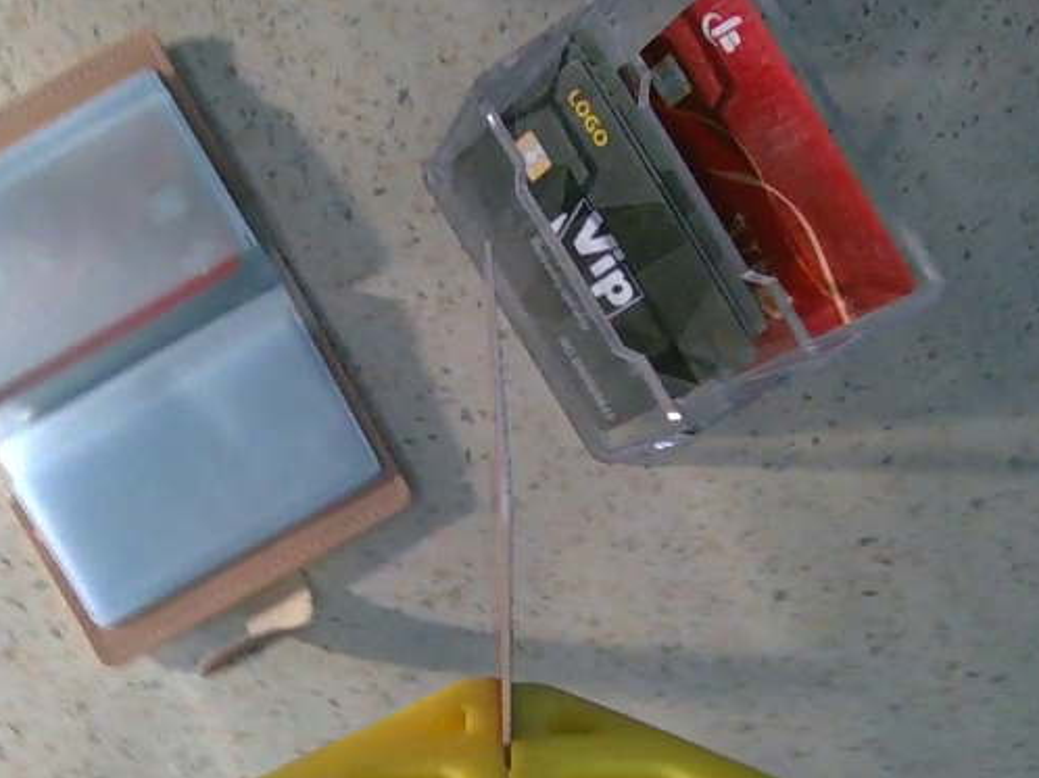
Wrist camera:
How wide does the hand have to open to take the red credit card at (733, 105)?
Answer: 3.2 centimetres
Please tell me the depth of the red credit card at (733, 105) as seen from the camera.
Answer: 19.6 centimetres
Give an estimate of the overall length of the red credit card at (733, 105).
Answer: 8.4 centimetres
